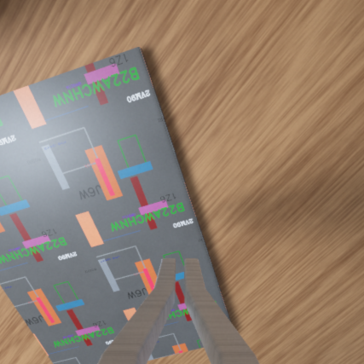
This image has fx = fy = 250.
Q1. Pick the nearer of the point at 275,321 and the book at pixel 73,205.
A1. The book at pixel 73,205 is in front.

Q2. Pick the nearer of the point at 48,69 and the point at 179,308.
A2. The point at 48,69 is in front.

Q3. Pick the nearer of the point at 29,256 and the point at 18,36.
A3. The point at 18,36 is in front.

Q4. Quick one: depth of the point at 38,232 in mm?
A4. Its depth is about 179 millimetres.

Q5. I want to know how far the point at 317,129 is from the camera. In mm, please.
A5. Close to 164 millimetres.

